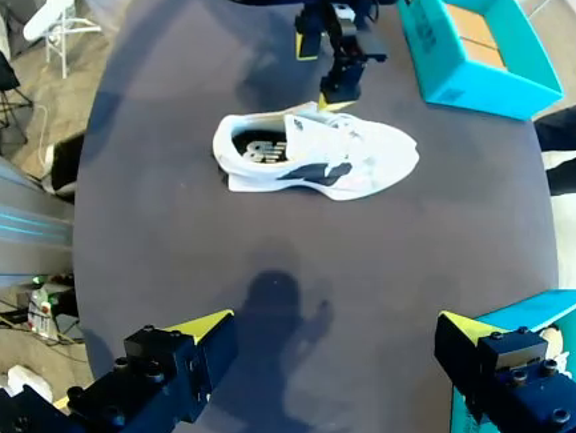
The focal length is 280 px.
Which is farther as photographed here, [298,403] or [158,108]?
[158,108]

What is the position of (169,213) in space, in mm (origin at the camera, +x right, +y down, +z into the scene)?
(-182, -4, 401)

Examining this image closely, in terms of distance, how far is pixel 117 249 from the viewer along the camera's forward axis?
0.390 metres

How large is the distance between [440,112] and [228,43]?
42.6 centimetres

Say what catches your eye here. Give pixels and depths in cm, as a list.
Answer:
- shoe (315, 157): 32.5 cm

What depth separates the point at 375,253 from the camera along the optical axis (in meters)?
0.403

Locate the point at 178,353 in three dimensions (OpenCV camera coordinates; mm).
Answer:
(-33, 38, 69)

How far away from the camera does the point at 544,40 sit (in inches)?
37.38

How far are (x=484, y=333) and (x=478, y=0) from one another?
84.2cm

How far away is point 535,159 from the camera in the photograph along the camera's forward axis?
1.451ft

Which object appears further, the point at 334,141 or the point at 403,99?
the point at 403,99

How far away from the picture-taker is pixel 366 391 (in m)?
0.369

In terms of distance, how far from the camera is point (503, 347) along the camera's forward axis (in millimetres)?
60

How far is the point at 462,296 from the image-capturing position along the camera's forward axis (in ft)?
1.296

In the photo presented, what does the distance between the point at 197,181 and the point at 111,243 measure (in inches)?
7.11

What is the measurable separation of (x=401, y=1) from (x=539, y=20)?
1.460 meters

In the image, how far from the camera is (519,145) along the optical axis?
1.457 feet
